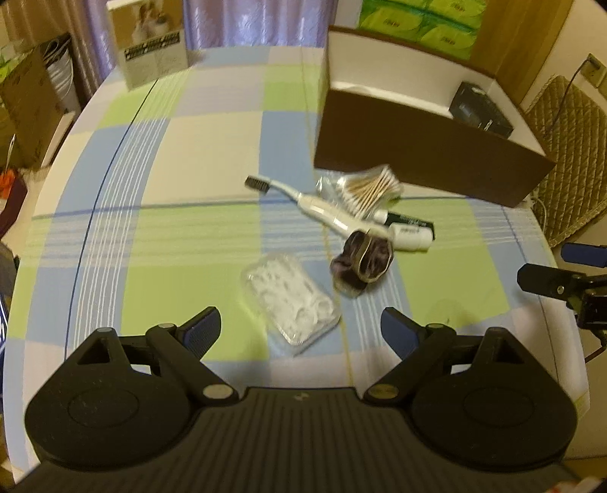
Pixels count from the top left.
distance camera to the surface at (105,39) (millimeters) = 877
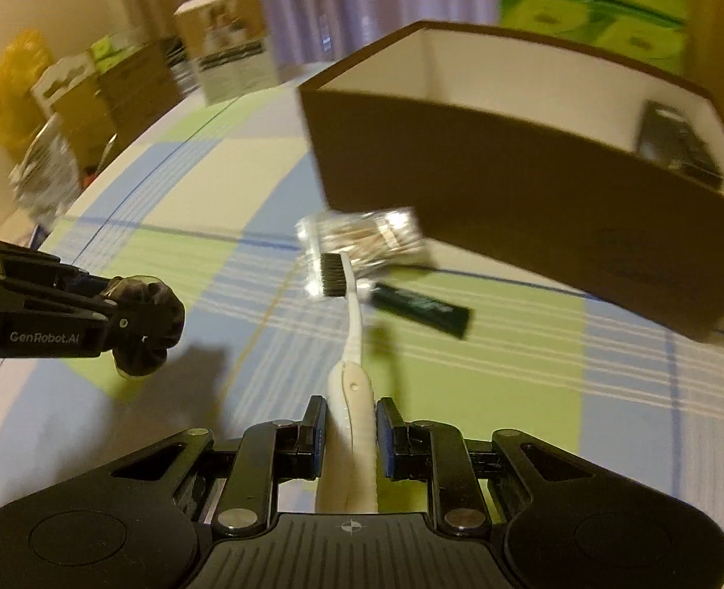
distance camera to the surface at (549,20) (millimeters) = 371
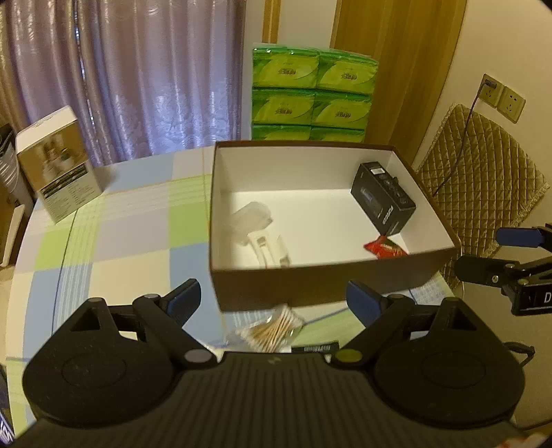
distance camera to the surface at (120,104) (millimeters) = 1058
